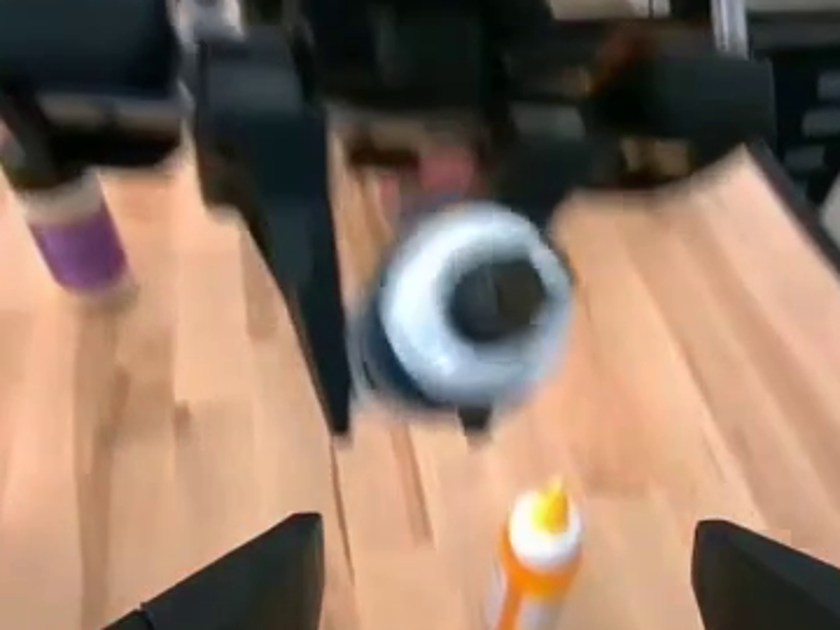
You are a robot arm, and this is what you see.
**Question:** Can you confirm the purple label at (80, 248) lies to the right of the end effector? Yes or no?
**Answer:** No

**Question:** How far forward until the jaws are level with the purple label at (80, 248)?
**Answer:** 348 millimetres

